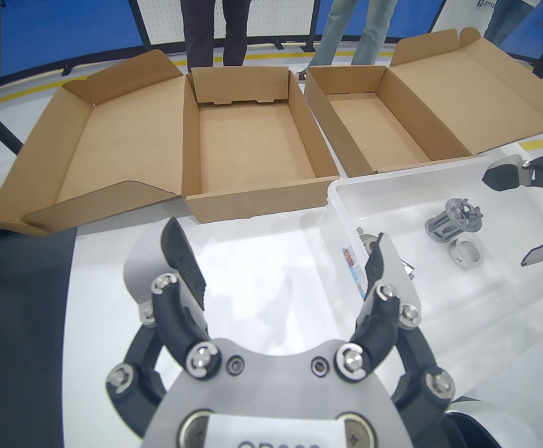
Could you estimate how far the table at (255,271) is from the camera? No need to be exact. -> 29 cm
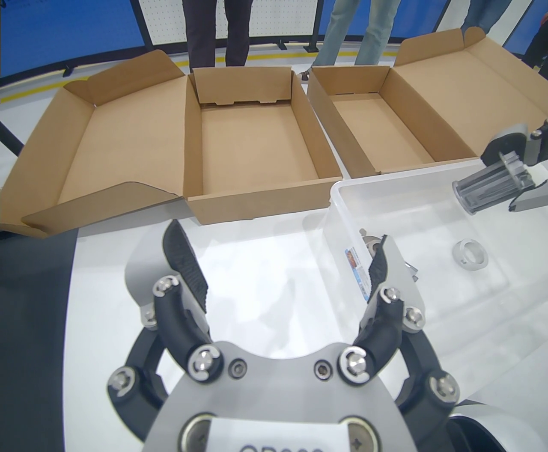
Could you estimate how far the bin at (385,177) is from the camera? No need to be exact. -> 26 cm
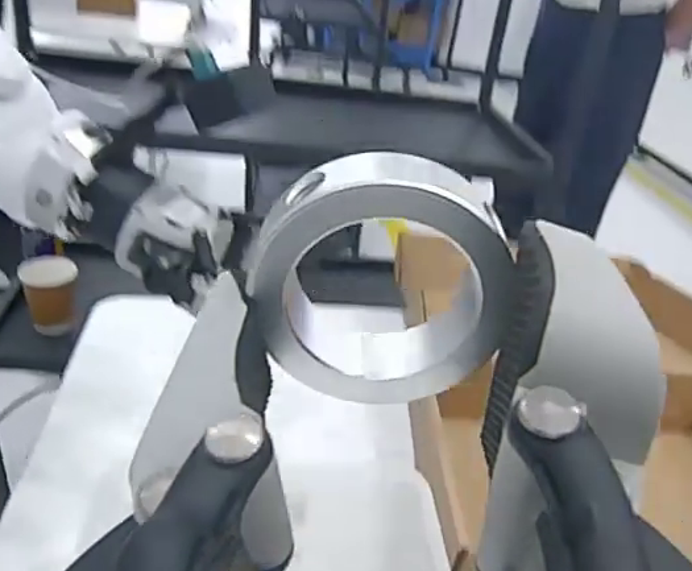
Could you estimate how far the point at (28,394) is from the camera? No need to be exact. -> 128 cm
